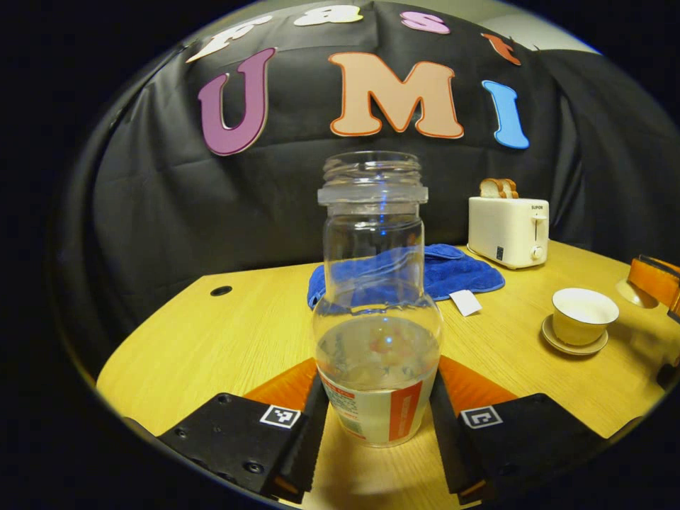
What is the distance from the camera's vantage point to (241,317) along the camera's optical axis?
321mm

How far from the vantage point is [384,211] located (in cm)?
7.7

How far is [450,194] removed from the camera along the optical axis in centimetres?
48.4

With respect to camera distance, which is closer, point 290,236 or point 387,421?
point 387,421

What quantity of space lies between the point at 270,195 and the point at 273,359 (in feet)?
1.252

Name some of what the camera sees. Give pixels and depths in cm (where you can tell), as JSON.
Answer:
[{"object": "open teacup", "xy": [584, 316]}, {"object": "wooden table", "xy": [239, 333], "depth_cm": 27.7}, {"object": "water bottle", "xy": [377, 319]}]

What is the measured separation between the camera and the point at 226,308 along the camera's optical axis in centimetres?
35.7

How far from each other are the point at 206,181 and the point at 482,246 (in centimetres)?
67.0

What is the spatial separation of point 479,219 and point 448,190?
11.1 cm

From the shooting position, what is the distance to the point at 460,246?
536 mm

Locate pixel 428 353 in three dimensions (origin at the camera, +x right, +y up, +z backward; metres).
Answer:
(0.035, -0.046, -0.080)

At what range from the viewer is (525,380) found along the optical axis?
0.114 meters

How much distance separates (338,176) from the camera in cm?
8.1

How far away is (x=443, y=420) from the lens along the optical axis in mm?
64

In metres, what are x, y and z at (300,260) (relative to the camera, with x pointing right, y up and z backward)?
(-0.094, -0.014, -0.532)

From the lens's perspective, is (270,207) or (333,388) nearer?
(333,388)

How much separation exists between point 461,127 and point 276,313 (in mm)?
610

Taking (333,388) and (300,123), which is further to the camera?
(300,123)
